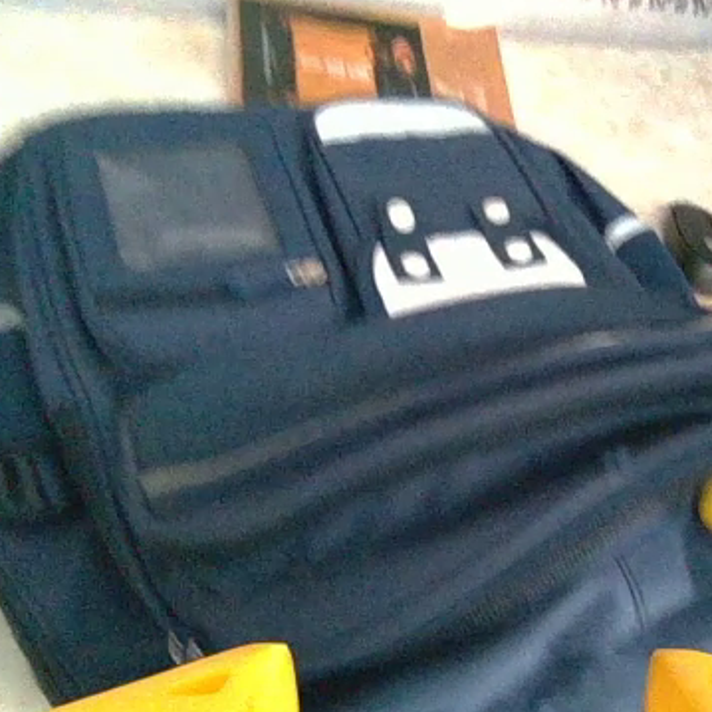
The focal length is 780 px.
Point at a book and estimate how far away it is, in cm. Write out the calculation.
Location: (304, 52)
Edges: (232, 46), (503, 67)
Span in the image = √((503 − 232)² + (67 − 46)²) = 272 px
Actual span ≈ 21.5 cm
Distance = focal length × actual span ÷ span in the image = 780 × 21.5 ÷ 272 = 61.7 cm
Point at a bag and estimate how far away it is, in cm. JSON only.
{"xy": [326, 469], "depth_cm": 24.3}
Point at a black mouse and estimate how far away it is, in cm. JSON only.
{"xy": [701, 237], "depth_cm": 57.4}
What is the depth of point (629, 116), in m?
0.689
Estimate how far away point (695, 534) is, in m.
0.233
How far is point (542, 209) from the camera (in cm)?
45.0
